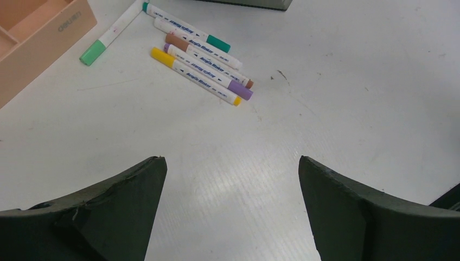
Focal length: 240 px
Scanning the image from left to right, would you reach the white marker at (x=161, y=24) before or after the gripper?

before

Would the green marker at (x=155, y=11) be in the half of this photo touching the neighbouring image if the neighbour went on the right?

no

